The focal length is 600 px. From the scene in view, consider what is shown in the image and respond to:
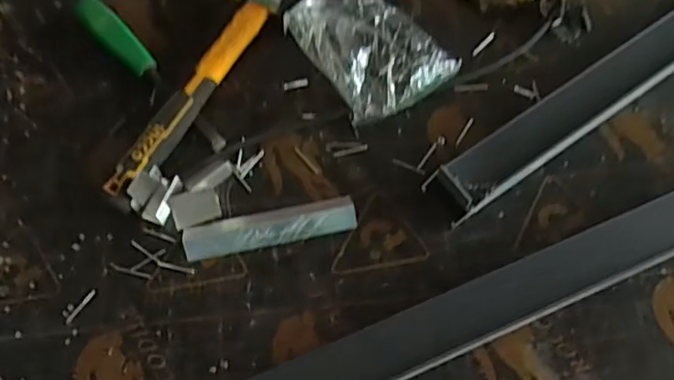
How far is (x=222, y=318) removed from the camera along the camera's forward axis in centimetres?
52.5

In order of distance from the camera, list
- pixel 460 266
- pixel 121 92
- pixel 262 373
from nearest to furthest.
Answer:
pixel 262 373
pixel 460 266
pixel 121 92

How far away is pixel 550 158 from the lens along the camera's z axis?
58.6 centimetres

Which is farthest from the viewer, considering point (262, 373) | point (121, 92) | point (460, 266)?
point (121, 92)

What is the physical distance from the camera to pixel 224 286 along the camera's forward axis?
21.18 inches

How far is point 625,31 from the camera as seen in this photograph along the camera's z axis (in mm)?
652

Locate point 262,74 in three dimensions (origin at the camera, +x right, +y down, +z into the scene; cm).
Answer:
(-7.8, -12.0, 63.2)

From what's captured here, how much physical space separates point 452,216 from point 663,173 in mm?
209

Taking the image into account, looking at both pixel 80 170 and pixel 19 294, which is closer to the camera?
pixel 19 294

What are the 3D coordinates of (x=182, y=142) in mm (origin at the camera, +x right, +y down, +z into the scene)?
(-151, -46, 591)

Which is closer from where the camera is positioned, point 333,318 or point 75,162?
point 333,318

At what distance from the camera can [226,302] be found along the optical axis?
53.1cm

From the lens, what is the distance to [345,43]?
1.985 feet

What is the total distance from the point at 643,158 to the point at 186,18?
49.7 centimetres

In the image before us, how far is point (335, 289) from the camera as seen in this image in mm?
535

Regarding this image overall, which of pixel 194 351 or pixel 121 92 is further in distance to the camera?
pixel 121 92

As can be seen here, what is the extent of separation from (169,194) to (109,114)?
0.420 feet

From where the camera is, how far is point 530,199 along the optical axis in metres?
0.57

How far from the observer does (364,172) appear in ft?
1.92

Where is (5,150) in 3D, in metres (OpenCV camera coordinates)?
(-0.330, -0.039, 0.597)

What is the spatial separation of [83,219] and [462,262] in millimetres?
357

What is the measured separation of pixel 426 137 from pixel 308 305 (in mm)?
205

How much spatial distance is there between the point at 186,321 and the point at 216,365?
1.87 inches
